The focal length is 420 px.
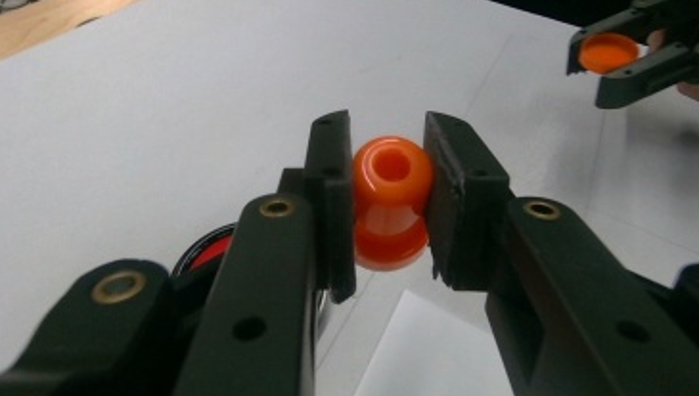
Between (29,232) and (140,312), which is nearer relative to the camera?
(140,312)

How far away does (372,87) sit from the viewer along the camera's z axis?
307mm

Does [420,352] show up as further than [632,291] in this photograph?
Yes

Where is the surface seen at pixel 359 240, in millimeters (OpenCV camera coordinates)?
(2, 10, 102)

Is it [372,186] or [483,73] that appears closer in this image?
[372,186]

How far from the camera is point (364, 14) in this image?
0.380 meters

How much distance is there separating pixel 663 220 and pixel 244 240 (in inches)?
10.79

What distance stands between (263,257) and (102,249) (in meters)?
0.175

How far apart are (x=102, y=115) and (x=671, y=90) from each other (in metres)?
0.437

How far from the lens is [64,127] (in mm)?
252

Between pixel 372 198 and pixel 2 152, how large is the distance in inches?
9.62

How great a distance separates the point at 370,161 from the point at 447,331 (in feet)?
0.403

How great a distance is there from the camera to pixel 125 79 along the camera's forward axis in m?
0.287

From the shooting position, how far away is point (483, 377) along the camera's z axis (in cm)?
17.7

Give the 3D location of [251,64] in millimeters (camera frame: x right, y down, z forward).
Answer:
(-73, -101, 312)

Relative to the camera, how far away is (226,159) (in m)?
0.246

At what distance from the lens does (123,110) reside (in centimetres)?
26.6

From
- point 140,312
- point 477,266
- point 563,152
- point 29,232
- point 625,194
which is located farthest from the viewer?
point 563,152

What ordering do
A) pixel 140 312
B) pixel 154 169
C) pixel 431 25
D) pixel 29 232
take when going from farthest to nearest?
pixel 431 25
pixel 154 169
pixel 29 232
pixel 140 312

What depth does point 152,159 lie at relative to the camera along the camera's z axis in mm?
241

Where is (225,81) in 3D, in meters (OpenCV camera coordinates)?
(-0.088, -0.083, 0.295)

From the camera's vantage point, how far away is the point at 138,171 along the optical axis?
0.235m

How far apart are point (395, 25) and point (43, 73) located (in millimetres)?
274
